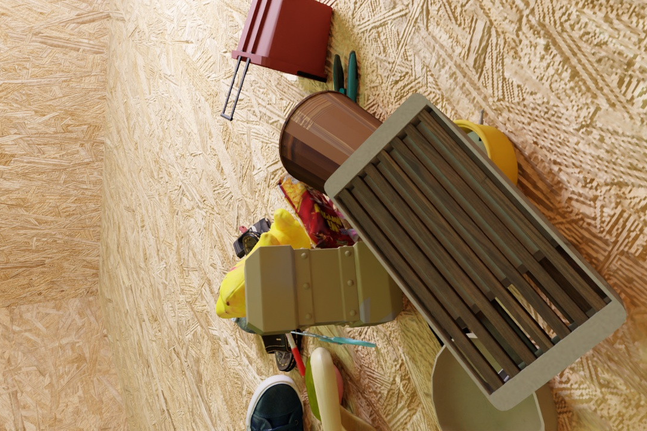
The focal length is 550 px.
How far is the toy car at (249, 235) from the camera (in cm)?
107.3
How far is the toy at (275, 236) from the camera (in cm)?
90.2
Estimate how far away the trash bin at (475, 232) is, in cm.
46.7
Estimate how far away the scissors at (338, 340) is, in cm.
80.2
